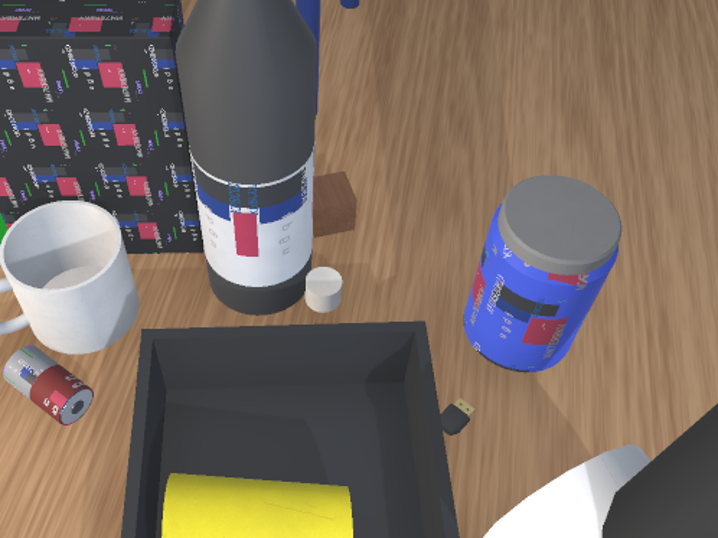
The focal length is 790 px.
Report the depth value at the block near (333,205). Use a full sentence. The distance between the camera and the block near (333,205) comes out to 67.5 cm.
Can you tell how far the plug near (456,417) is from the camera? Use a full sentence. The plug near (456,417) appears at a camera distance of 59.1 cm.
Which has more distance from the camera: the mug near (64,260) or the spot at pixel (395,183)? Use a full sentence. Between the spot at pixel (395,183) and the mug near (64,260), the more distant from the lens is the spot at pixel (395,183).
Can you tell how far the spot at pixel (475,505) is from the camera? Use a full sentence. The spot at pixel (475,505) appears at a camera distance of 56.0 cm.
